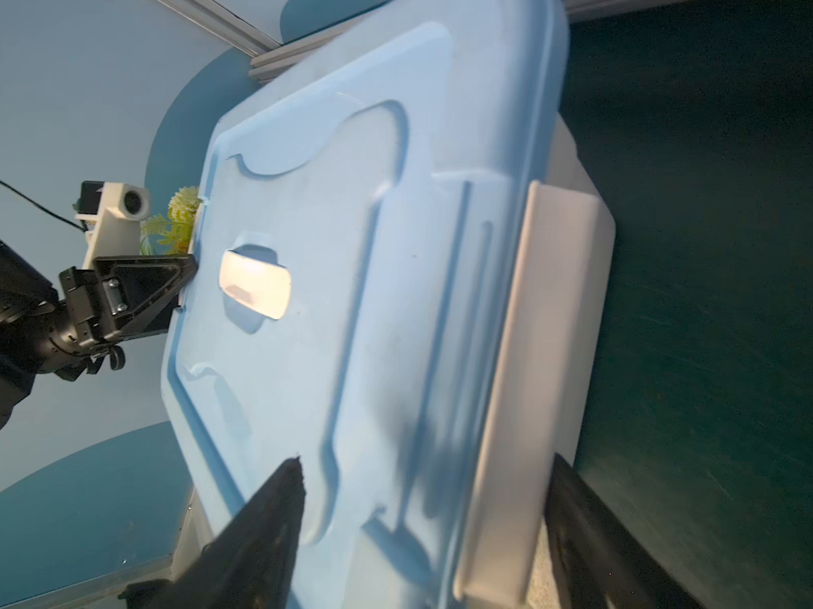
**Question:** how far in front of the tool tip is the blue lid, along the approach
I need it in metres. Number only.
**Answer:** 0.073

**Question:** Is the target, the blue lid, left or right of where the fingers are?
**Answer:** left

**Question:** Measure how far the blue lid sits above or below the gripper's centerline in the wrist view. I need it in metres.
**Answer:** up by 0.064

